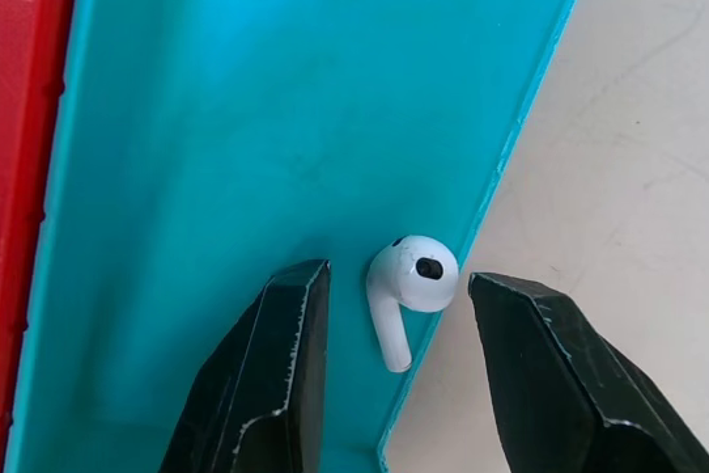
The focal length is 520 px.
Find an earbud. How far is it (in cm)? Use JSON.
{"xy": [407, 284], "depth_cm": 10.0}
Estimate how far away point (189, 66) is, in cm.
9.4
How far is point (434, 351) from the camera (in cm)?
11.9
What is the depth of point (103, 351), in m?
0.107
